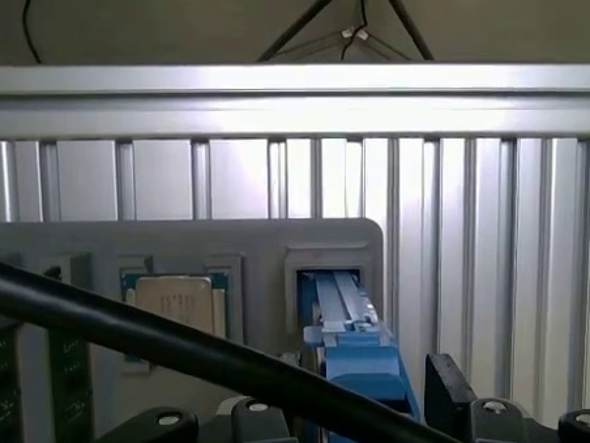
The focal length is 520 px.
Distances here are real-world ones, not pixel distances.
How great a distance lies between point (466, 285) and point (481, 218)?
0.036 metres

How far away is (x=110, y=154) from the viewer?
0.889 ft

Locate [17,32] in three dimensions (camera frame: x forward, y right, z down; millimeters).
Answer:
(1122, -585, -400)

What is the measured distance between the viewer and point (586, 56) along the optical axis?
3.523ft

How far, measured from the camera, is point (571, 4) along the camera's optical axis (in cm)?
107.5

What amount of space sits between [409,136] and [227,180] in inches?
3.81

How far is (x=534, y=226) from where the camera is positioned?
26.3 cm

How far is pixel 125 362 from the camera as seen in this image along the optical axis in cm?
26.2

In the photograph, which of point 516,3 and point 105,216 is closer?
point 105,216

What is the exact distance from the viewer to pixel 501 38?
108.1cm

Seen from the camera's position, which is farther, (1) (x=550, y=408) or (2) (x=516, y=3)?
(2) (x=516, y=3)

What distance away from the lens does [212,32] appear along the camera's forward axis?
1098mm

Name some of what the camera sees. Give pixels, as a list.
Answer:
- black cable (171, 339)
- carrier (346, 309)

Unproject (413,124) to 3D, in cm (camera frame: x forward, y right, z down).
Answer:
(26.3, 6.1, -5.0)

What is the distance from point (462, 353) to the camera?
0.267 m

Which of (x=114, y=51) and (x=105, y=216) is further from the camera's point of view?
(x=114, y=51)

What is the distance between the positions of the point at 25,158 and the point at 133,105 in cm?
6.3

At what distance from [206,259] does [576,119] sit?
20.3 centimetres
